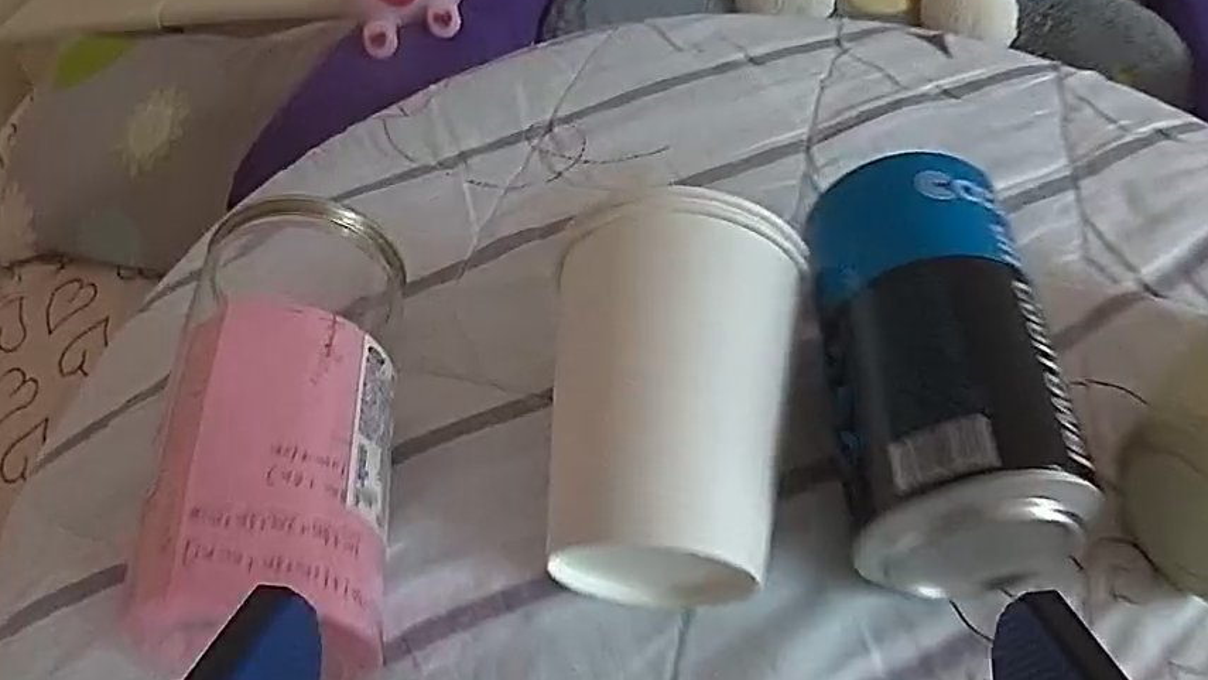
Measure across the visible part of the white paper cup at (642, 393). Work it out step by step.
Actual size ≈ 5.6 cm
Edge pixels: (556, 382), (781, 411)
Size in the image = √((781 − 556)² + (411 − 382)²) = 227 px
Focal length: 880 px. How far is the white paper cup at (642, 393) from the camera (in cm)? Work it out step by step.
Distance = focal length × actual size ÷ size in the image = 880 × 5.6 ÷ 227 = 21.7 cm
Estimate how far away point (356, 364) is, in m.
0.222
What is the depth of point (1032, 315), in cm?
20.8
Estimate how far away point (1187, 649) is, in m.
0.198
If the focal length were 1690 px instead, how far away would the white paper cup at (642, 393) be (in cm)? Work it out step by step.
Distance = focal length × actual size ÷ size in the image = 1690 × 5.6 ÷ 227 = 41.7 cm
